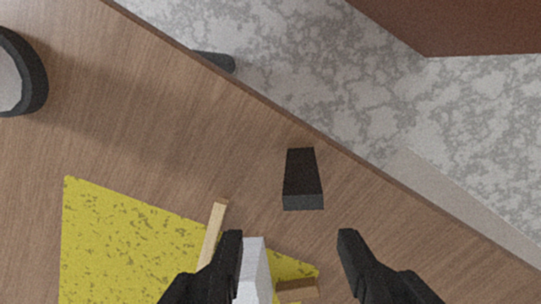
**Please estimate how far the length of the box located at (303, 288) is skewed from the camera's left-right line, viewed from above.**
19°.

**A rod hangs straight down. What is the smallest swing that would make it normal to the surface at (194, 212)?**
0°.

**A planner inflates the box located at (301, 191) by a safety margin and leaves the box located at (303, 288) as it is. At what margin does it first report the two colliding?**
0.162 meters.

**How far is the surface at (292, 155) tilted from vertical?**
0°.

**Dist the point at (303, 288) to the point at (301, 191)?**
0.193 meters.

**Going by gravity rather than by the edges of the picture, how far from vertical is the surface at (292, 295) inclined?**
90°.

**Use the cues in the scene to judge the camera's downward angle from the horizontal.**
69°.

